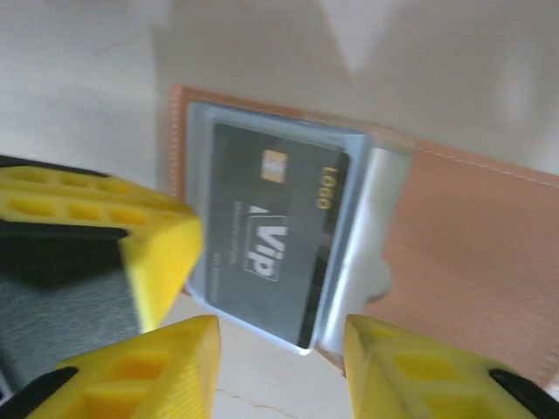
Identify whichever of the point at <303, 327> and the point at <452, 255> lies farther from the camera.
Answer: the point at <303, 327>
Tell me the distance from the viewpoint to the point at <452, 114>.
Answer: 10.7 cm
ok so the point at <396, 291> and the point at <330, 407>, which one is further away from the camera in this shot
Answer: the point at <330, 407>
